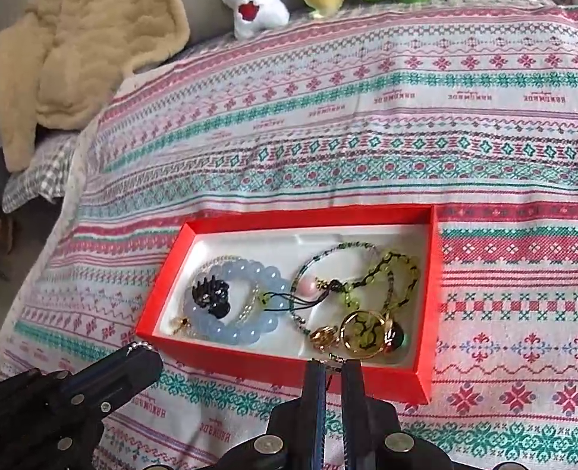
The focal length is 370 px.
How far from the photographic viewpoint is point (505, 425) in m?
0.135

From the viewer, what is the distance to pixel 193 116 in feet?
1.567

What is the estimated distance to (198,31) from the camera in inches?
28.47

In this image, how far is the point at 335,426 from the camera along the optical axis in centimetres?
18.2

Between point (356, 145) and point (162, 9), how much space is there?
0.702 m

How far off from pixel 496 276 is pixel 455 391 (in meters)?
0.077

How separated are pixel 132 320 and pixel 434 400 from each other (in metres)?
0.246

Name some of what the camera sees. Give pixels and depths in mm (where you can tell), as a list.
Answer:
- blue bead bracelet (254, 276)
- red box (286, 362): 165 mm
- beige blanket (90, 32): 786 mm

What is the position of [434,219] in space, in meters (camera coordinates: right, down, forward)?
(0.075, -0.009, 0.179)

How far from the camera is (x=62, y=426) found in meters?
0.111

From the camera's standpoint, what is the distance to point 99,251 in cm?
39.4

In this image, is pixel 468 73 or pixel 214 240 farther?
pixel 468 73

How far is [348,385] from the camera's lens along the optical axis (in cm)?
10.0

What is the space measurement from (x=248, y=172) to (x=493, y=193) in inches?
8.44

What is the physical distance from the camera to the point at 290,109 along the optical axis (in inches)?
15.65

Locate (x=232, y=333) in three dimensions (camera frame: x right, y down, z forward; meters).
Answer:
(-0.033, 0.056, 0.203)

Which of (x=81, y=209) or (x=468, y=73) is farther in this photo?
(x=81, y=209)

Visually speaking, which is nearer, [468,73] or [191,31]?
[468,73]
